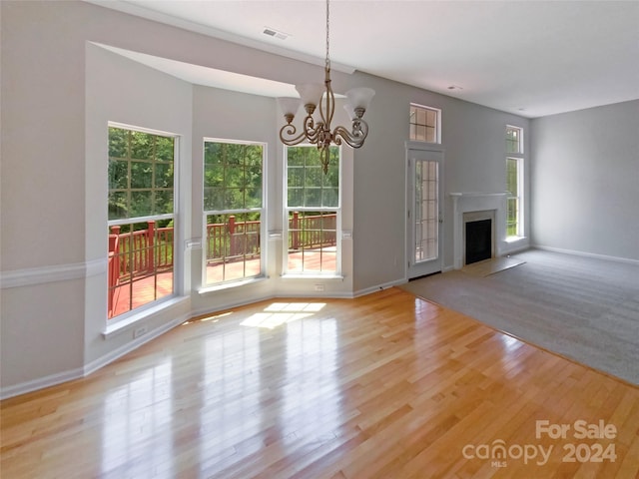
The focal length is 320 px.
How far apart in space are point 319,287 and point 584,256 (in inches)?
235

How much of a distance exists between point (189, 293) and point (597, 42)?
17.4 ft

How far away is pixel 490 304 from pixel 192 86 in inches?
174

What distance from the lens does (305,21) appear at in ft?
9.82

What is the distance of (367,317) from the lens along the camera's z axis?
376cm

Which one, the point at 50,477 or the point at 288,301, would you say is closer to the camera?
the point at 50,477

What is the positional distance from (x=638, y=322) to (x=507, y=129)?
4851 mm

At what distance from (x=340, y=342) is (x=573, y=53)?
4.26 meters

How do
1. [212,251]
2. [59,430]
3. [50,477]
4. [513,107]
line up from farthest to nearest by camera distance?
1. [513,107]
2. [212,251]
3. [59,430]
4. [50,477]

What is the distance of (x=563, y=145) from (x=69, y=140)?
850cm

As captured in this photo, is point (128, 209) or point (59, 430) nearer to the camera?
point (59, 430)

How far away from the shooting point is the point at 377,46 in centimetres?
354

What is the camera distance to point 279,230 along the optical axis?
4.34 meters

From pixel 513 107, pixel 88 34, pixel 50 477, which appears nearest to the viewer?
pixel 50 477

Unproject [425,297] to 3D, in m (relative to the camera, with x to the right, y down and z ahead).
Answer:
(1.44, 0.79, 4.40)

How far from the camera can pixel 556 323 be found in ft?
11.4

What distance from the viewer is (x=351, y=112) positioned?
2.24m

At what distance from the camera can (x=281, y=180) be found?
4.28 m

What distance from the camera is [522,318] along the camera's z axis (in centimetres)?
364

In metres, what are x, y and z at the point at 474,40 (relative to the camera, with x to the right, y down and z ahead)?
(1.65, -2.12, 3.45)

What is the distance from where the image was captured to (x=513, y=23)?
3.09m

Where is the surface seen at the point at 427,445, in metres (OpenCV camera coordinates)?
(0.62, 1.18, 1.85)

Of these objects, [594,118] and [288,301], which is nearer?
[288,301]
